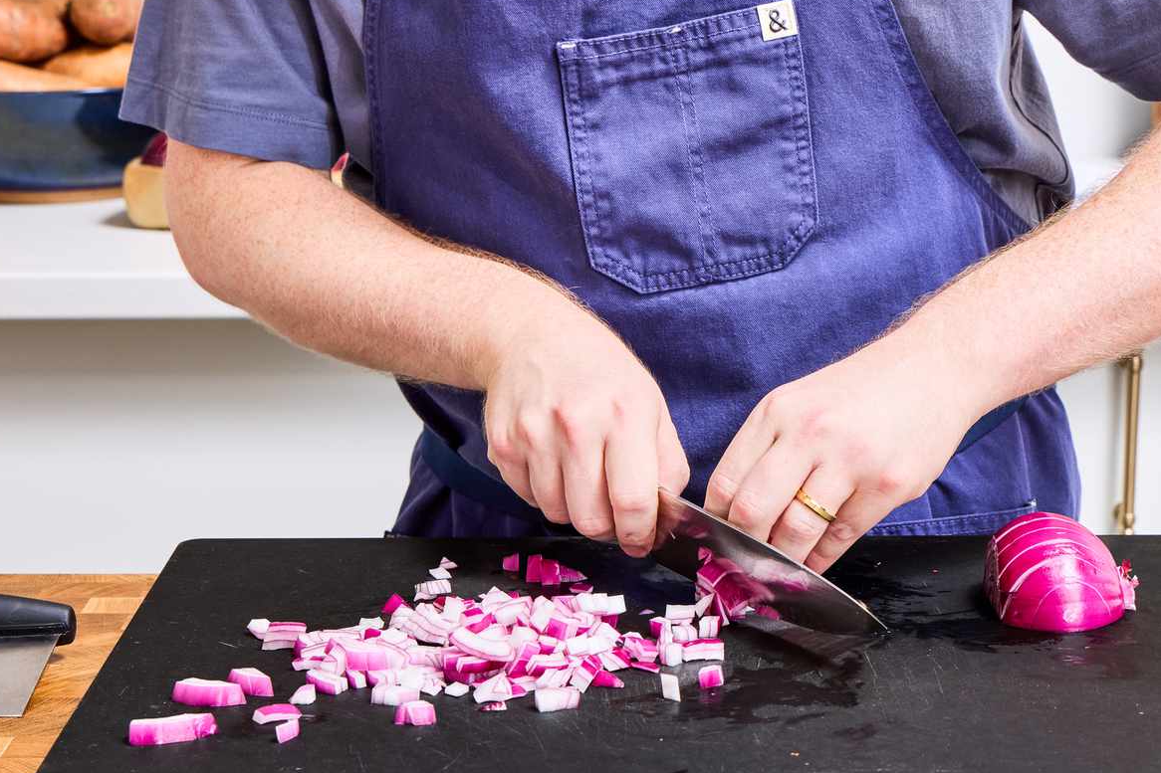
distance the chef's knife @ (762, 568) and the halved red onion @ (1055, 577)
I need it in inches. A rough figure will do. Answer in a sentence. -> Going straight from the chef's knife @ (762, 568) to the halved red onion @ (1055, 577) covers 5 in.
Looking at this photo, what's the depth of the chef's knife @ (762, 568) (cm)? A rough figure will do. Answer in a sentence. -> From where the picture was taken, the chef's knife @ (762, 568) is about 102 cm away.
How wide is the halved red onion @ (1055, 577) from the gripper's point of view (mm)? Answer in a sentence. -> The true width of the halved red onion @ (1055, 577) is 63 mm.
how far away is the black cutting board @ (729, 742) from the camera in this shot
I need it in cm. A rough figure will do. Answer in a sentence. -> Relative to the camera, the black cutting board @ (729, 742) sits at a depth of 94 cm.
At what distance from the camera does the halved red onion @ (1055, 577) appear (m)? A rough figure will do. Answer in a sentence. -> Measured from the camera, the halved red onion @ (1055, 577) is 1.01 m away.
